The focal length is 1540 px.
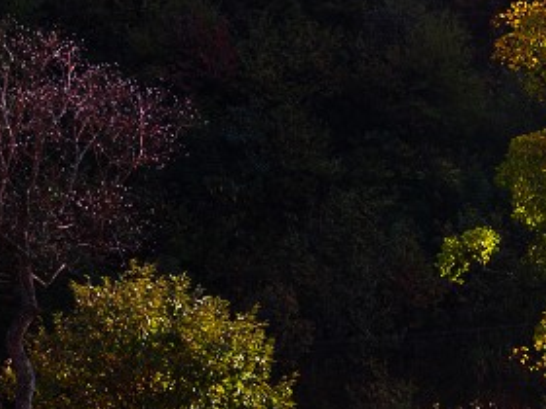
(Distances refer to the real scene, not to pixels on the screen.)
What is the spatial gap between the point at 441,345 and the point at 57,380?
546 inches

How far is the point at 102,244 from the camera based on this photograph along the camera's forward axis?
25.3 m

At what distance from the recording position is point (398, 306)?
33.6 m

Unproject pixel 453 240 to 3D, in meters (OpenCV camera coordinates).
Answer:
(2.74, 0.55, 23.41)

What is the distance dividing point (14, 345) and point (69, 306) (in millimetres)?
8916

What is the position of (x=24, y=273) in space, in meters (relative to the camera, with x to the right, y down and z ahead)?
(-3.79, 1.05, 23.34)

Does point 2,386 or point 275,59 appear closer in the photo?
point 2,386

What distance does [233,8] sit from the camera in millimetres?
39750

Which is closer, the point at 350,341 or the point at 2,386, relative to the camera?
the point at 2,386

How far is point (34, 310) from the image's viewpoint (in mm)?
23410

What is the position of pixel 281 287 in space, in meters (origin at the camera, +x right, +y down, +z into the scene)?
(0.18, 1.75, 32.37)

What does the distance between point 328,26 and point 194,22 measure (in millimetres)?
4179

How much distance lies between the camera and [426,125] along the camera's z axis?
37122mm

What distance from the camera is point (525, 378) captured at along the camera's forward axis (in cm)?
3282

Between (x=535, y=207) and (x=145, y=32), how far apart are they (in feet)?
55.3

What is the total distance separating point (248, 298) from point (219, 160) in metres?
3.92

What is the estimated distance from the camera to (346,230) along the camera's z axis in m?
34.3

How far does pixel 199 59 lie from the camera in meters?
36.6

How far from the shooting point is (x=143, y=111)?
2552 centimetres

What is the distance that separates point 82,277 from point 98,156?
12.6 ft
